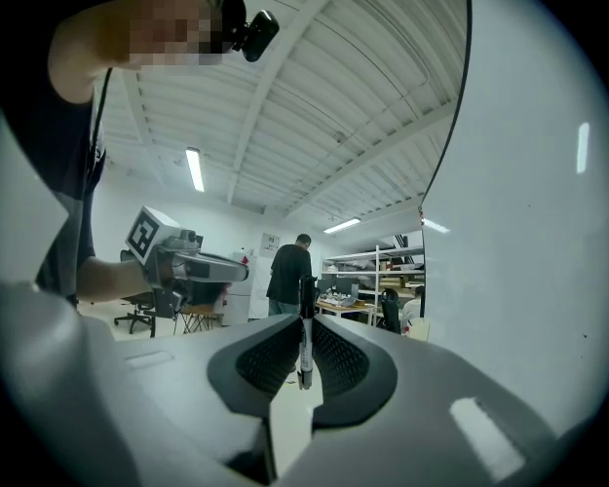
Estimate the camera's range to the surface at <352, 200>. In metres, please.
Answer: 2.9
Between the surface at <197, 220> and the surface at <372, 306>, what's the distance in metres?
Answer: 4.0
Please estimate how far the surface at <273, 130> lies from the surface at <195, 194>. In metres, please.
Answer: 2.4
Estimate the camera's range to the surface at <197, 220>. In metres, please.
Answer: 2.8
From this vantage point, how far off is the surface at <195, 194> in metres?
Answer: 2.8
